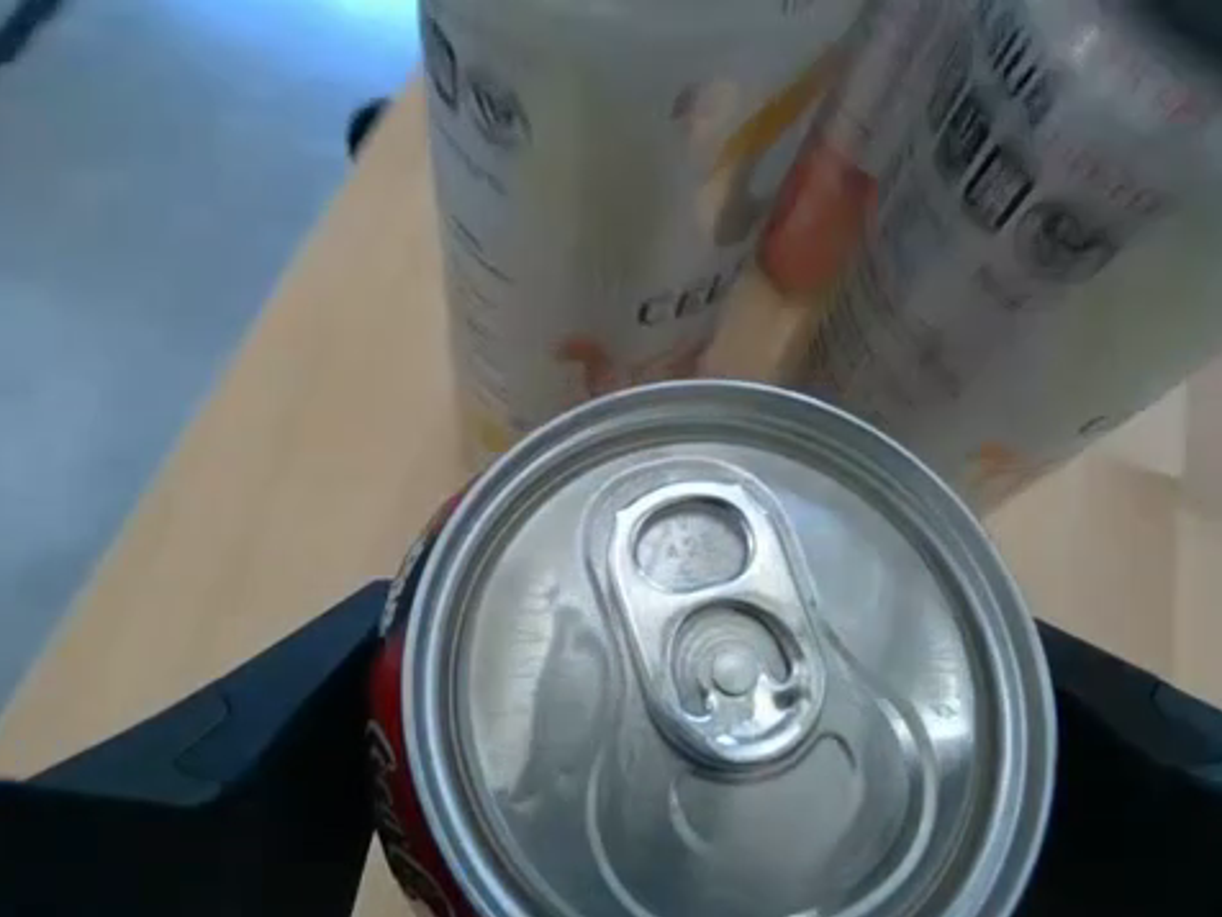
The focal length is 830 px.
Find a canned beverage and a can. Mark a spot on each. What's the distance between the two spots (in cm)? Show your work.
Canned beverage: pixel (712, 728), depth: about 7.0 cm
Can: pixel (1128, 193), depth: about 9.0 cm
Gap in the image plane: about 7.2 cm
Depth gap = 9.0 - 7.0 = 2.0 cm
Distance = sqrt(gap in the image plane^2 + depth gap^2) = sqrt(7.2^2 + 2.0^2) = 7.5 cm
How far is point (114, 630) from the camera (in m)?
0.20
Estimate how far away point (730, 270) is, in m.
0.13
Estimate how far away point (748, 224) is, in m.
0.12
